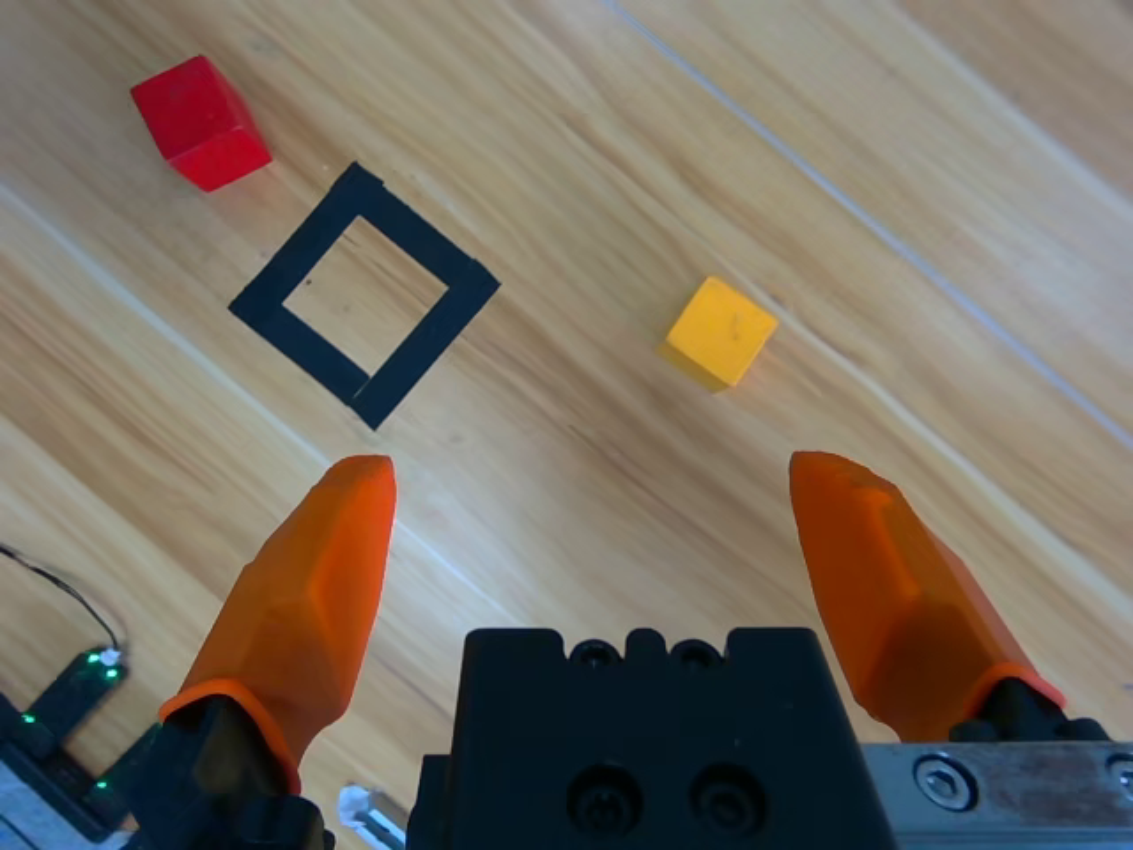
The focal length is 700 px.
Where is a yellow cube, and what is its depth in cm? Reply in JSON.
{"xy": [723, 330], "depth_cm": 33.1}
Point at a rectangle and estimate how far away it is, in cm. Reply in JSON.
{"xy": [363, 296], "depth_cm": 36.6}
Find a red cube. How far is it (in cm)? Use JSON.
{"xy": [202, 123], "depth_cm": 32.5}
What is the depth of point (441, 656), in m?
0.363
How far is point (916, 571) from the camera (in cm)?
10.5
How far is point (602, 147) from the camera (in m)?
0.371
